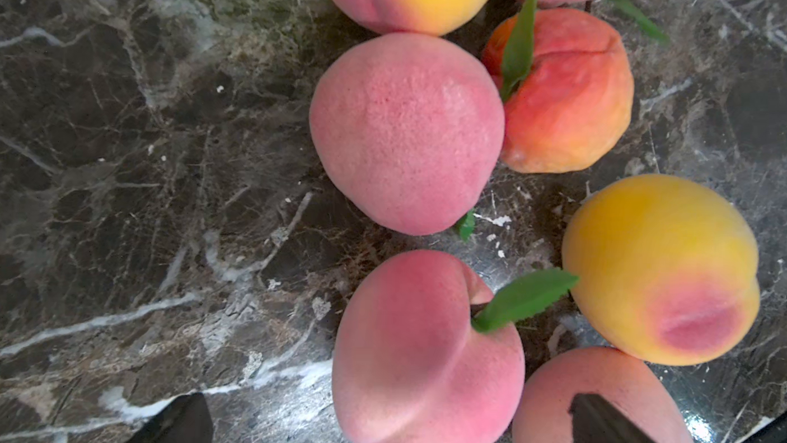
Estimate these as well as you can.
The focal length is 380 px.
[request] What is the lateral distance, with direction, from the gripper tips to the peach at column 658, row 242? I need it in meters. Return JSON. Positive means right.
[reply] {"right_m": 0.110}
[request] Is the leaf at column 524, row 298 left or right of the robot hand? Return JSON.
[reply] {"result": "right"}
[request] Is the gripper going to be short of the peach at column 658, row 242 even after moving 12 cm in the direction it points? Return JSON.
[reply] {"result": false}
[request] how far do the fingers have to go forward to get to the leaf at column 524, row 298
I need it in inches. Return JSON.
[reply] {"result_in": 1.7}
